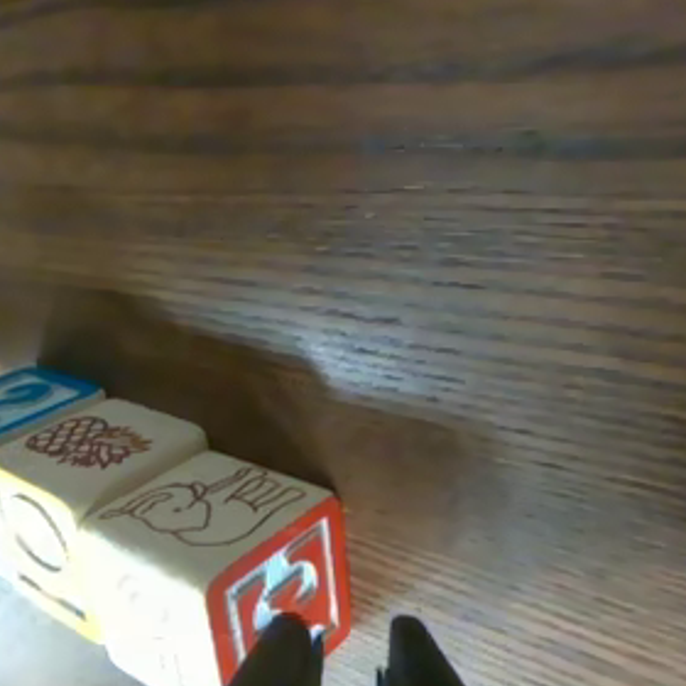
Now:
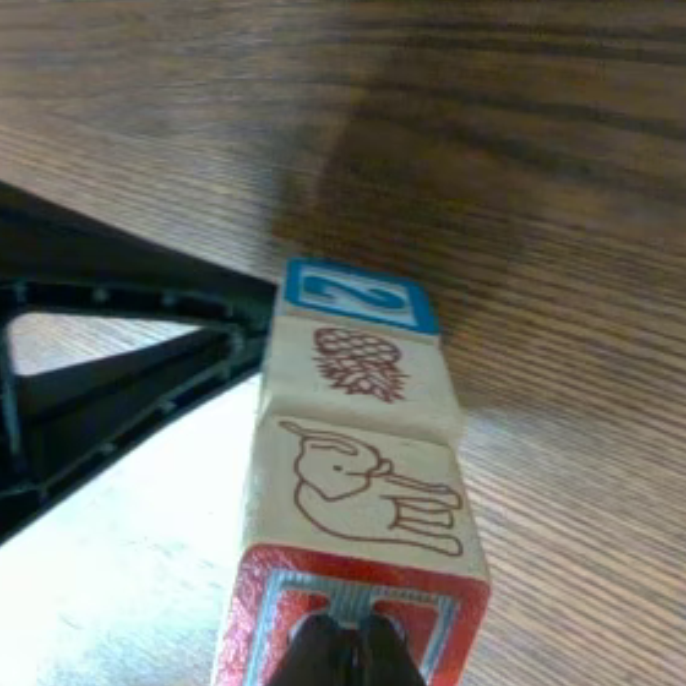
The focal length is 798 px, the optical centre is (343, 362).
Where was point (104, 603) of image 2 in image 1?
out of view
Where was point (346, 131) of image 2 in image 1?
out of view
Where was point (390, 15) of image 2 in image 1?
out of view
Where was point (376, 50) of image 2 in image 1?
out of view
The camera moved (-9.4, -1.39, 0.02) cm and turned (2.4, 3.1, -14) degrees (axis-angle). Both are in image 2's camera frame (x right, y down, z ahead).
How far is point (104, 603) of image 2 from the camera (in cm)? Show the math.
In image 1: out of view, so can't triangulate
Depth ~ 27.9 cm
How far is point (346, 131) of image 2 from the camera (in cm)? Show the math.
In image 1: out of view, so can't triangulate
Depth ~ 17.7 cm
